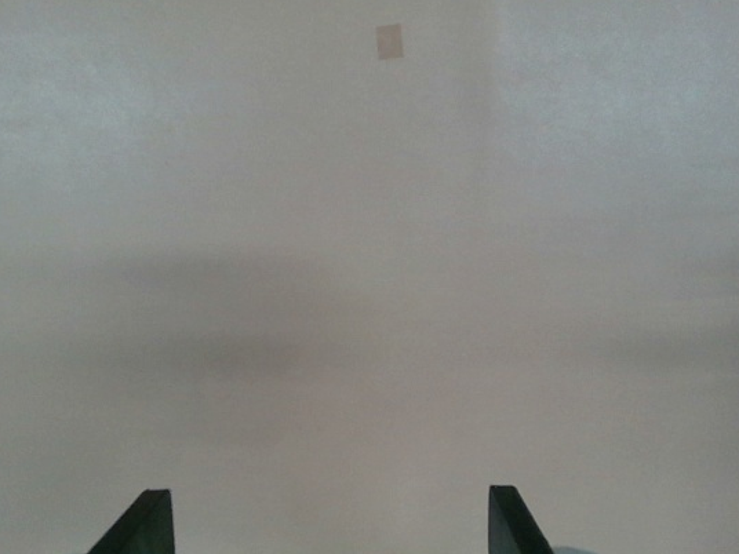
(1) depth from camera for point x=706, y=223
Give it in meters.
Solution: about 0.530 m
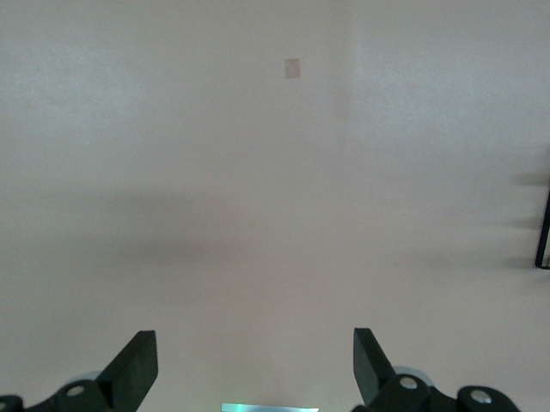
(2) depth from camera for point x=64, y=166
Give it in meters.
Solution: about 0.569 m
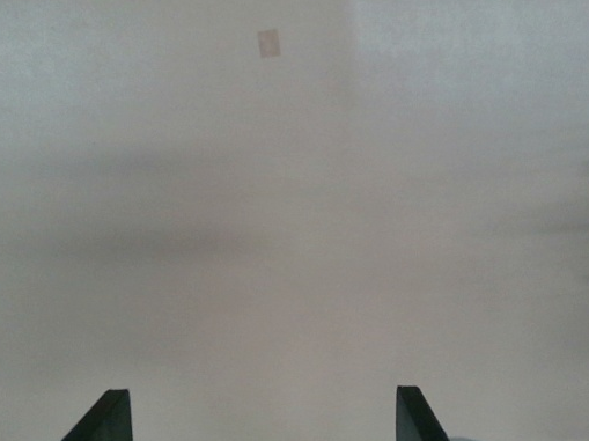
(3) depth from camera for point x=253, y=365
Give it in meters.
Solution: about 0.654 m
